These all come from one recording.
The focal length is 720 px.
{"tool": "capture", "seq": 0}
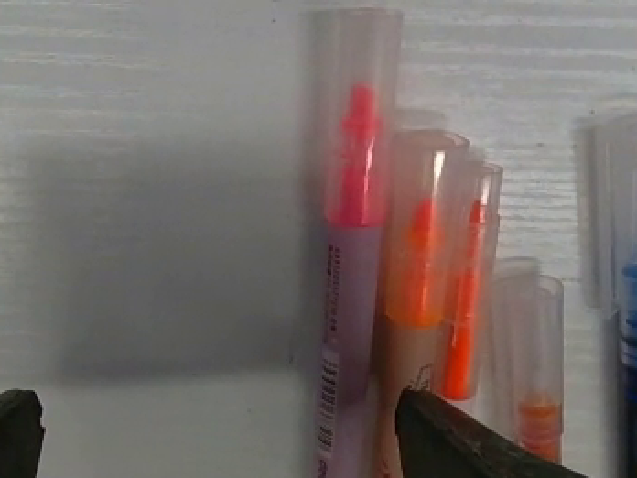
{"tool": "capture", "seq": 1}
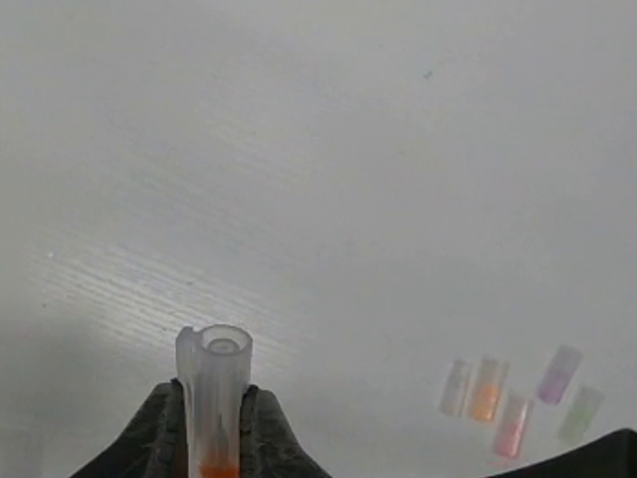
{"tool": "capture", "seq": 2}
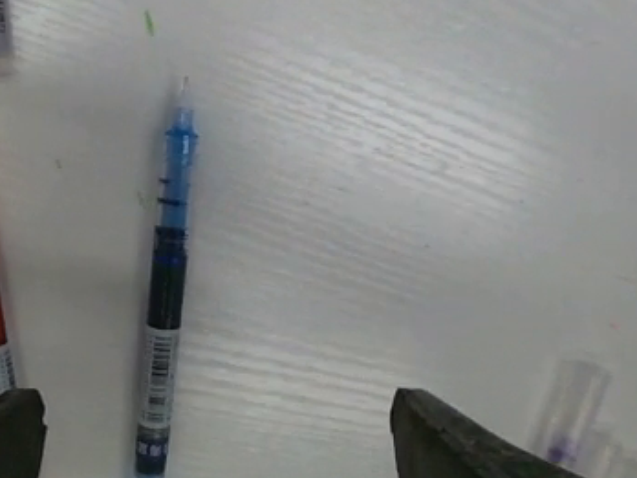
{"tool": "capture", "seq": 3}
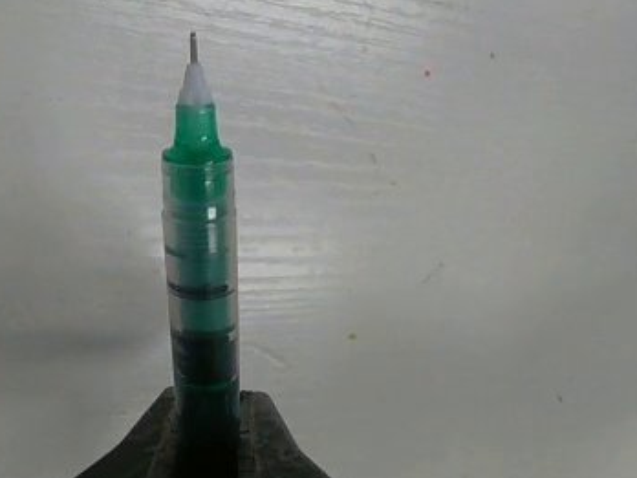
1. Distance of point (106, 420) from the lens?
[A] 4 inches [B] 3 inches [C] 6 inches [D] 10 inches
C
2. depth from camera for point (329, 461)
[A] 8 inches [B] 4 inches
A
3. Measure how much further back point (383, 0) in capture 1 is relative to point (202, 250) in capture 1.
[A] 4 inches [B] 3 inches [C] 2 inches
B
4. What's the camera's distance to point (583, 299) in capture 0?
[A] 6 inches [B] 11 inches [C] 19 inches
A
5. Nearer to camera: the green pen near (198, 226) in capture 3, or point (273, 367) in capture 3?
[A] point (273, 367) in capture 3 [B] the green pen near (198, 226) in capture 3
B
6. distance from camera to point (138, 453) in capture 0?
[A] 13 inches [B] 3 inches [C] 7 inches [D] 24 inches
C
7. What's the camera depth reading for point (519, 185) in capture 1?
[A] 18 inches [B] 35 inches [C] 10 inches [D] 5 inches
A
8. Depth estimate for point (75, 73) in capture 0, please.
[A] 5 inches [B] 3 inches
A
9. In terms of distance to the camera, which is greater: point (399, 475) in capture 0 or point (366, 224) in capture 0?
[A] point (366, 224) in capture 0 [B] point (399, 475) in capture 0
B
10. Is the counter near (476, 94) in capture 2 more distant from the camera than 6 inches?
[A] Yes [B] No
A
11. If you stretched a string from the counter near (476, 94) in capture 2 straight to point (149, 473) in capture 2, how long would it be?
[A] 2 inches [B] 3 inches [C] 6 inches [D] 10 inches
C
